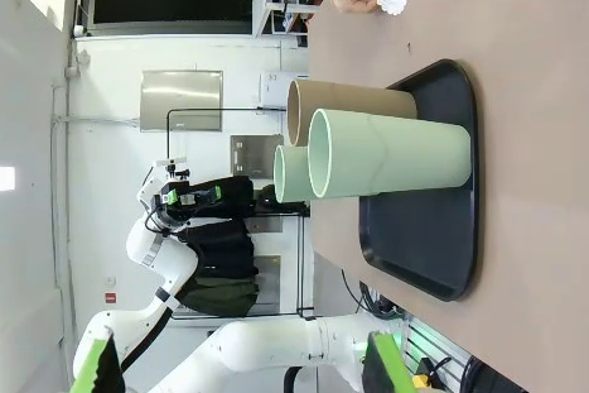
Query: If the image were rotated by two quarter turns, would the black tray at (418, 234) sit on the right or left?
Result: Left
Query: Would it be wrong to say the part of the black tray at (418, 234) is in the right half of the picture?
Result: No
